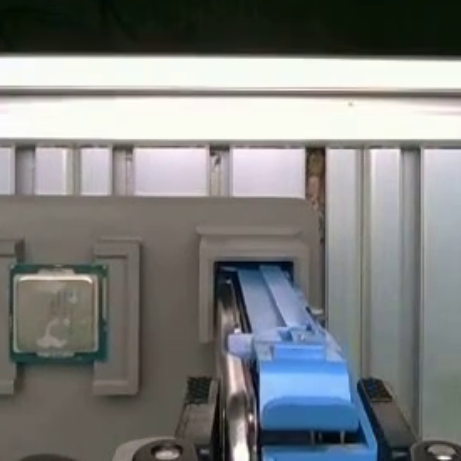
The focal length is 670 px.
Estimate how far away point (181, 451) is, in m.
0.106
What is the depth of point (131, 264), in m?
0.254
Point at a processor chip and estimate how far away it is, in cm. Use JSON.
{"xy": [57, 299], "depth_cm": 25.0}
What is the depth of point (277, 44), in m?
1.100
